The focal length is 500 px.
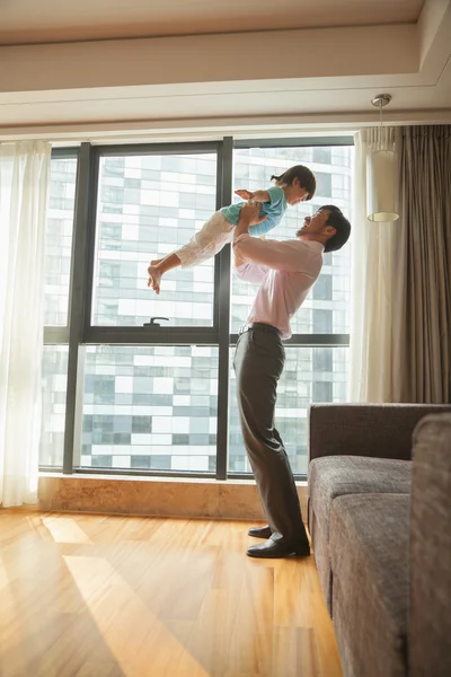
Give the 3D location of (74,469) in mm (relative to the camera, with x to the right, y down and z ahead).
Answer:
(-923, 806, 3066)

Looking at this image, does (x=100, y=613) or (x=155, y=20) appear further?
(x=155, y=20)

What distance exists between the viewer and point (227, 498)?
277 centimetres

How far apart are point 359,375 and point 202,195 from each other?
150 cm

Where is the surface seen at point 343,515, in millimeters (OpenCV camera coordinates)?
(266, 398, 1129)

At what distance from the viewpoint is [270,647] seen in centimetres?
135

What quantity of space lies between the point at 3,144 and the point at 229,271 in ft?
5.38

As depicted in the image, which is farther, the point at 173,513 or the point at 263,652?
the point at 173,513

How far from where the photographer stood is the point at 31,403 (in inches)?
114

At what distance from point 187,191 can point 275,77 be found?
934 millimetres

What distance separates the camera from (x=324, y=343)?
2.96m

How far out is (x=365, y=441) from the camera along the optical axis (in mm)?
2043

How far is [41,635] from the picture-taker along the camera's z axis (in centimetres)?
137

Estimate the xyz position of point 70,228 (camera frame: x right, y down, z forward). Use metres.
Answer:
(-1.00, -0.71, 3.22)

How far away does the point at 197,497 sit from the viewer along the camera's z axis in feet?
9.12

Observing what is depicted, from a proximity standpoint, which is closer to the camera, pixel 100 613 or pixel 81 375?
pixel 100 613

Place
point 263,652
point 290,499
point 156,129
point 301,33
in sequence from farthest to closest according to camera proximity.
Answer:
point 156,129, point 301,33, point 290,499, point 263,652

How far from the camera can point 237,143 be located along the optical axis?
3152 millimetres

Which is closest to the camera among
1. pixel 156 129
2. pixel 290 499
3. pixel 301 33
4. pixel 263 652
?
pixel 263 652

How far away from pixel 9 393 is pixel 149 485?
0.99m

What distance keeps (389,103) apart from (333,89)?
1.15 feet

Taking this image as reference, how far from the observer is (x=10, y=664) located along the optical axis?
1.23m

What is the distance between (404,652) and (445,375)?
2284 mm
